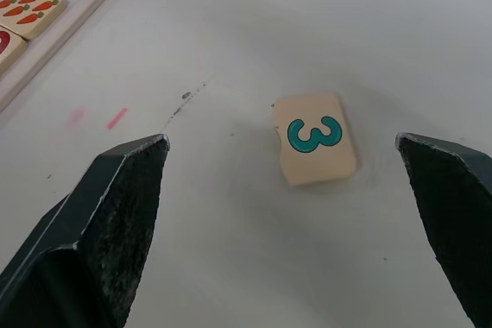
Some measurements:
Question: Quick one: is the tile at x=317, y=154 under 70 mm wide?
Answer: Yep.

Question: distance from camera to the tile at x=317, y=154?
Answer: 130 mm.

